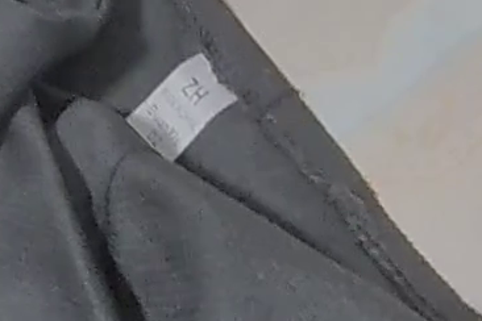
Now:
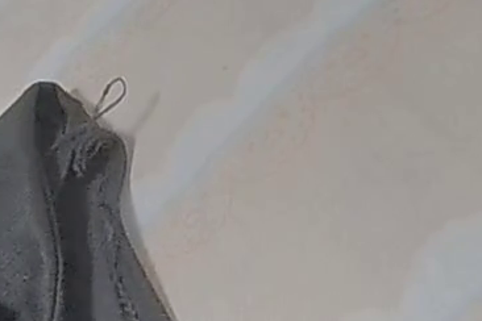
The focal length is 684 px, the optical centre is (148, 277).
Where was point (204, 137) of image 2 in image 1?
out of view
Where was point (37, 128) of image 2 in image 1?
out of view
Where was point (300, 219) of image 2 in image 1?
out of view
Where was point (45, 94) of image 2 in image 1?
out of view
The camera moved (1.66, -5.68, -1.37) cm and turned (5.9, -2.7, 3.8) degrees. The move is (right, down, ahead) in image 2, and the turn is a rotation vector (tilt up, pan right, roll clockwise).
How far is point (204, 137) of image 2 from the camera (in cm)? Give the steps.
Match in image 1: out of view, so can't triangulate
Estimated depth ≈ 18.1 cm
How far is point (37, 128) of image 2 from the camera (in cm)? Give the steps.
Match in image 1: out of view, so can't triangulate
Estimated depth ≈ 19.9 cm
